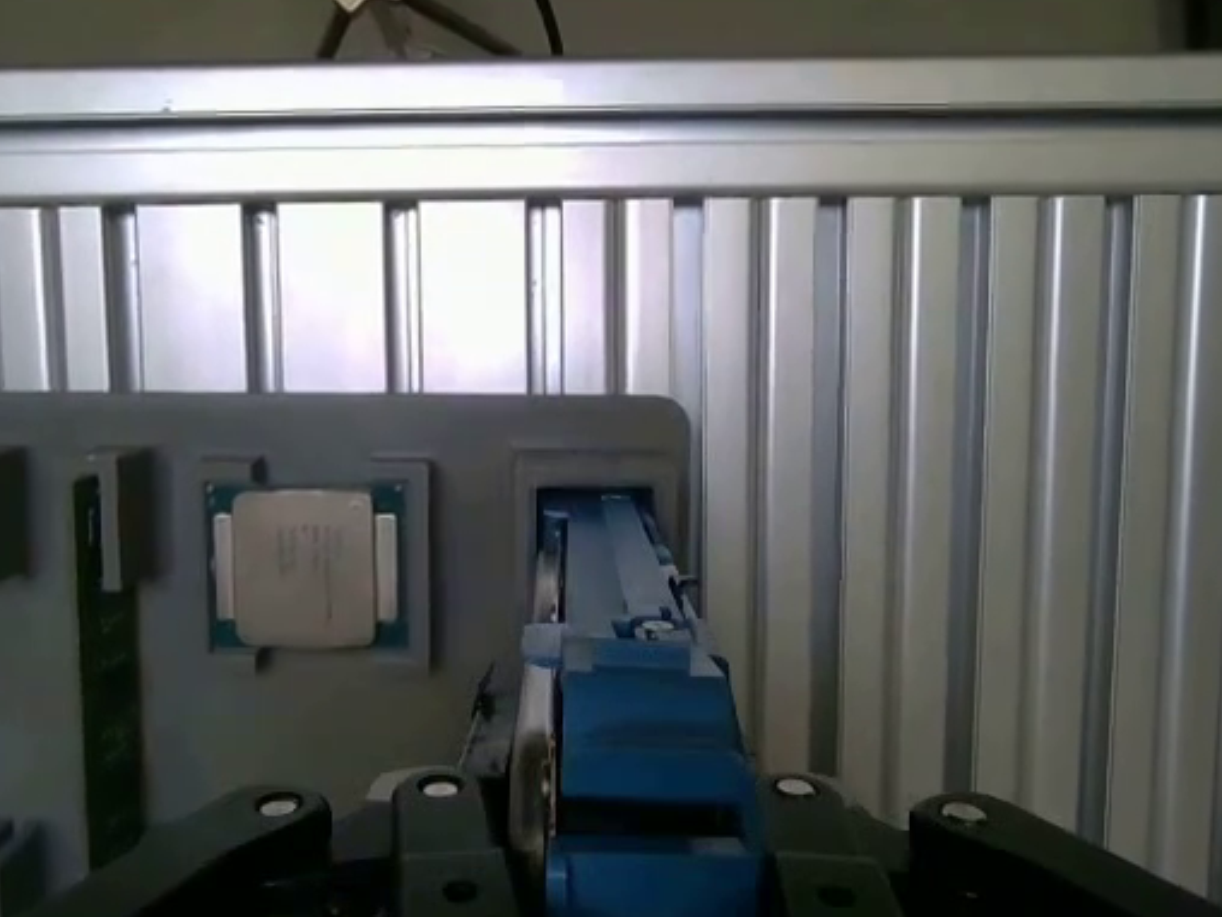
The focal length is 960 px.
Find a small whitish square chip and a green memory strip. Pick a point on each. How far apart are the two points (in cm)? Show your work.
Small whitish square chip: at (301, 545), depth ≈ 24.8 cm
Green memory strip: at (104, 612), depth ≈ 24.7 cm
Gap in the image plane ≈ 5.4 cm
Depth gap = 24.8 − 24.7 = 0.1 cm
Distance = √(gap in the image plane² + depth gap²) = √(5.4² + 0.1²) = 5.4 cm
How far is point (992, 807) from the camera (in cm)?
11.2
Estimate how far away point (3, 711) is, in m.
0.266
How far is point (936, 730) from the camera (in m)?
0.273
